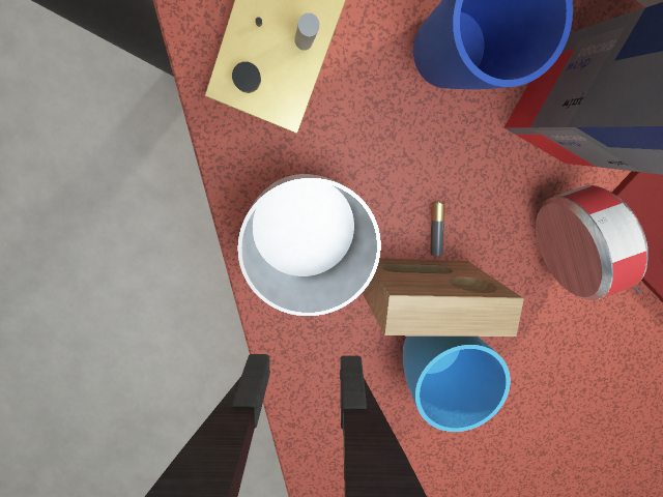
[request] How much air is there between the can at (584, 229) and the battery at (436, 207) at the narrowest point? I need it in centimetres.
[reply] About 8 cm.
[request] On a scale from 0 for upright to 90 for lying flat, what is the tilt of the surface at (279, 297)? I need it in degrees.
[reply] About 2 degrees.
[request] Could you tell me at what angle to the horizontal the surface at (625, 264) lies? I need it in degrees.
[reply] About 5 degrees.
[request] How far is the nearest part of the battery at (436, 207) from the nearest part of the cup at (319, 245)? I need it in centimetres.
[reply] About 6 cm.
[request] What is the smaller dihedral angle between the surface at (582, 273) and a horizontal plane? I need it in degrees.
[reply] About 90 degrees.
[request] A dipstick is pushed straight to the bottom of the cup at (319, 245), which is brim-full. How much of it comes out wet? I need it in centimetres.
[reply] About 6 cm.
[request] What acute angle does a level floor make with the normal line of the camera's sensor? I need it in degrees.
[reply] About 73 degrees.
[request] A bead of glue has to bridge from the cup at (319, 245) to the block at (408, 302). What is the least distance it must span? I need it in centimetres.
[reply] About 1 cm.
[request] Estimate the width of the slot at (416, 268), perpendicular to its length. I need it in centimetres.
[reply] About 2 cm.
